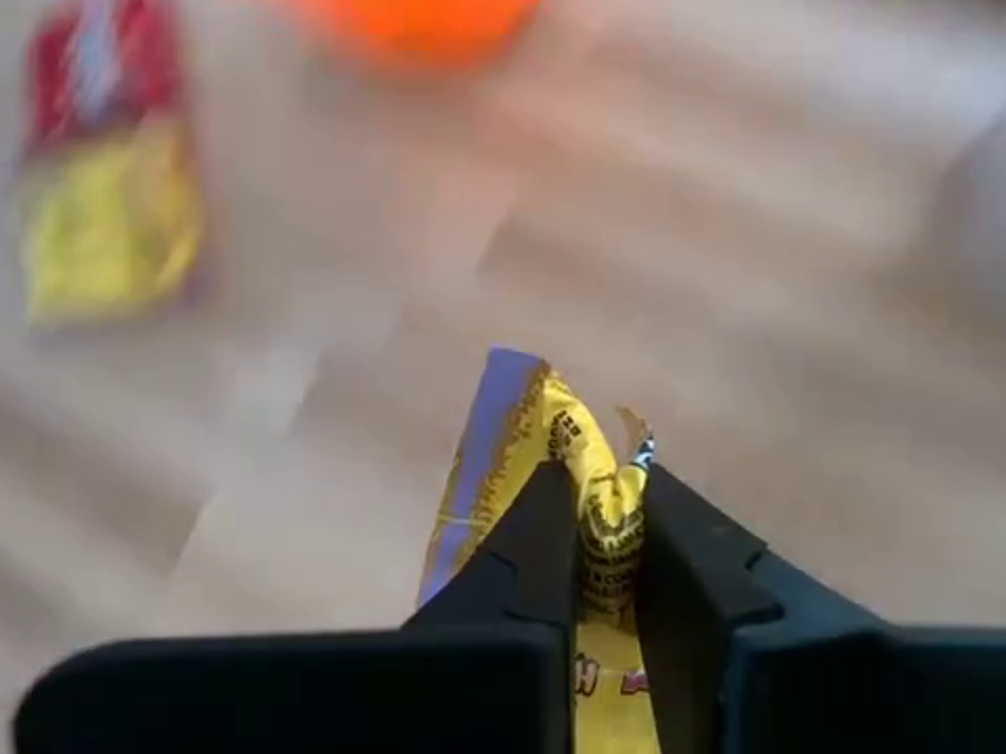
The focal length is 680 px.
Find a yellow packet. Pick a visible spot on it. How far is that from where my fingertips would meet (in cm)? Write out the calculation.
Where the fingertips would meet: at (615, 493), depth ≈ 10.9 cm
Yellow packet: at (110, 244), depth ≈ 29.7 cm
Ahead = object depth - fingertip depth = 29.7 - 10.9 = 18.8 cm
Right of the fingertips ≈ -20.4 cm
Down from the fingertips ≈ -7.7 cm
Total distance = sqrt(ahead^2 + right^2 + down^2) = sqrt(18.8^2 + (-20.4)^2 + (-7.7)^2) = 28.8 cm
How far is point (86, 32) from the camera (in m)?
0.311
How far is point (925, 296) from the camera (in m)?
0.251
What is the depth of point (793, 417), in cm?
25.3
